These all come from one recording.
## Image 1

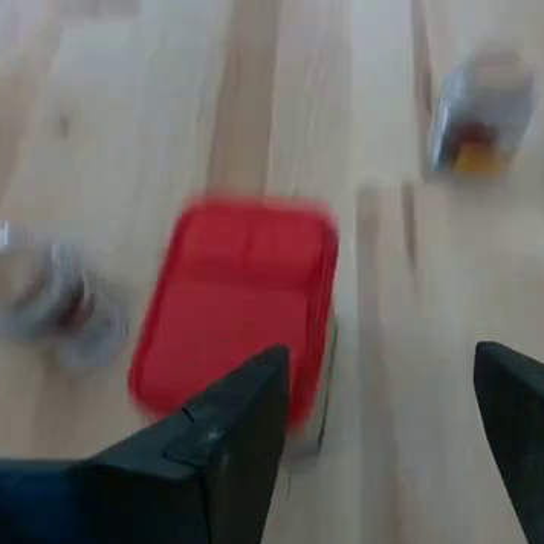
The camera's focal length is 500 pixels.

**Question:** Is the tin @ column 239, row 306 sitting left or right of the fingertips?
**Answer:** left

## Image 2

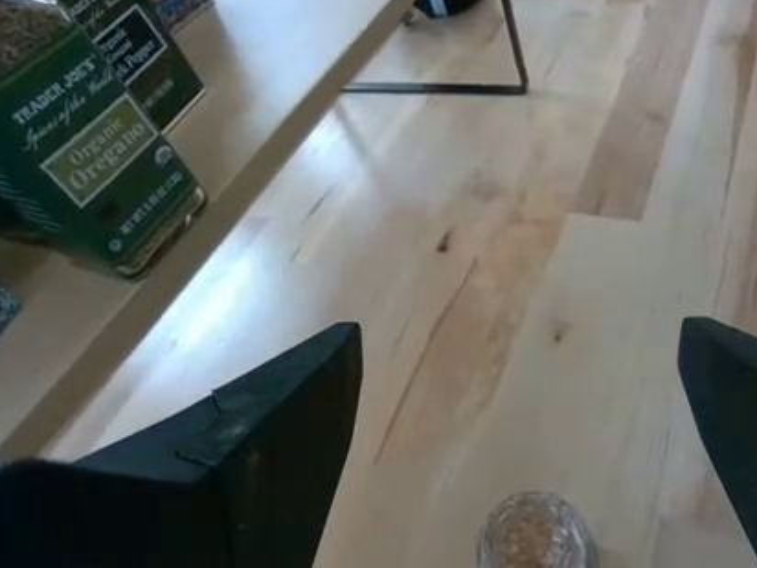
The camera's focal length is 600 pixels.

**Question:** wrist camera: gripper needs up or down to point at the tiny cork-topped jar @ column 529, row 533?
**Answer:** down

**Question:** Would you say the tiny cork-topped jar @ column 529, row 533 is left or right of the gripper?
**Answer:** right

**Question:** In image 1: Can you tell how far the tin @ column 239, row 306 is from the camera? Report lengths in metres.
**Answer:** approximately 0.131m

